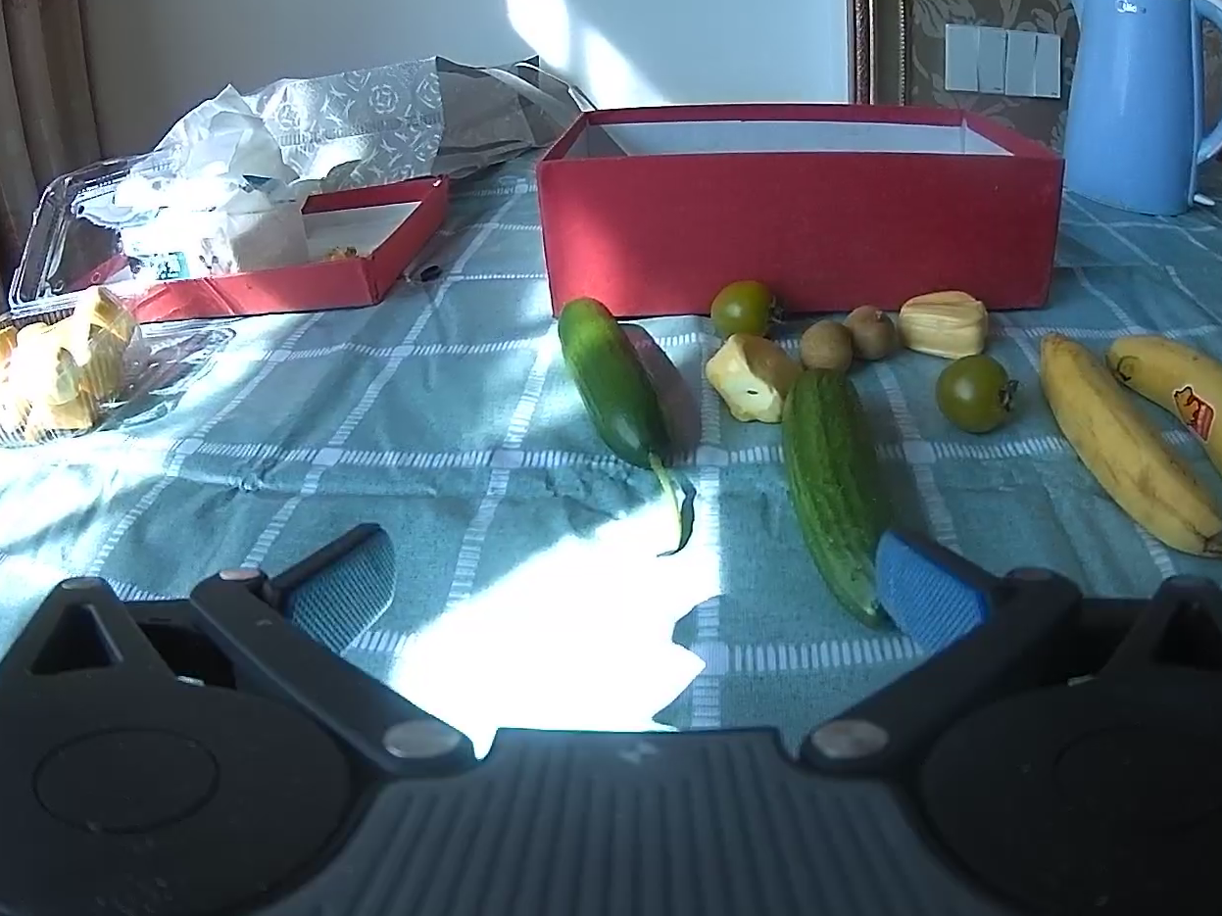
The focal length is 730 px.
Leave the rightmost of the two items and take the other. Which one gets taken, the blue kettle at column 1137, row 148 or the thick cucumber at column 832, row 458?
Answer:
The thick cucumber
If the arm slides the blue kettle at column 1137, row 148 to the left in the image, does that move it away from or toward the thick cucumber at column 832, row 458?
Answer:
Toward
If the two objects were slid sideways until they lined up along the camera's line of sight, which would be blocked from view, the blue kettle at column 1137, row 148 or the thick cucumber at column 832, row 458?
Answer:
The blue kettle
